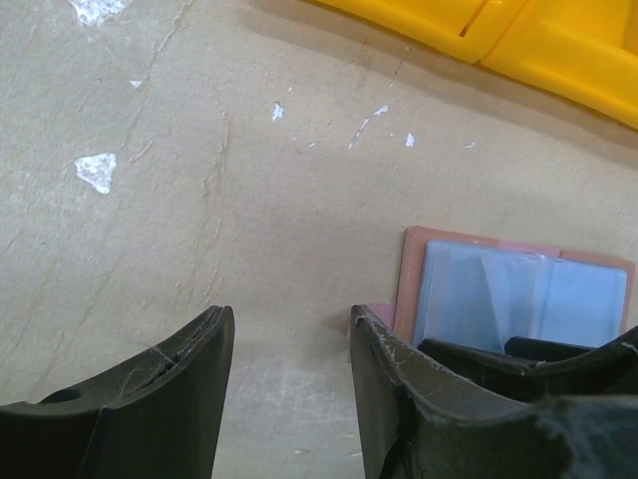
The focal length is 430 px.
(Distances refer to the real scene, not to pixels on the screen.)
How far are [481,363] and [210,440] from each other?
112 mm

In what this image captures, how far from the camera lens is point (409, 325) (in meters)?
0.23

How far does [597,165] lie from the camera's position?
0.865 ft

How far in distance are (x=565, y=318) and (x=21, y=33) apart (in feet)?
1.02

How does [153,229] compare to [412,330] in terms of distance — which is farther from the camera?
[412,330]

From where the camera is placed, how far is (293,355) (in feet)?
0.69

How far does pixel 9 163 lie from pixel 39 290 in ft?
0.18

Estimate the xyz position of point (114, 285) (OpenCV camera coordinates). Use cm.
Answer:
(-9.0, 2.0, 18.6)

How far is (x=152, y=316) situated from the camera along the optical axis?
0.19m

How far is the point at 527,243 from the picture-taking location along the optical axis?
0.820 feet

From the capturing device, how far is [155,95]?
18.9cm

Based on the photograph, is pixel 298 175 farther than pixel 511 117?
No

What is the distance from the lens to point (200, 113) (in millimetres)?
195

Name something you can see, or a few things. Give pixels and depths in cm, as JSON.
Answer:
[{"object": "card holder", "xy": [511, 289], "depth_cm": 24.5}]

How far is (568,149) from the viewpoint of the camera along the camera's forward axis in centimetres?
25.7

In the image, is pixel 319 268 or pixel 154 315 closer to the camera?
pixel 154 315

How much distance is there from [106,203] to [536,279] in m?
0.23

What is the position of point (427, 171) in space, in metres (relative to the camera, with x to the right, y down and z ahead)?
(0.058, -0.036, 0.229)
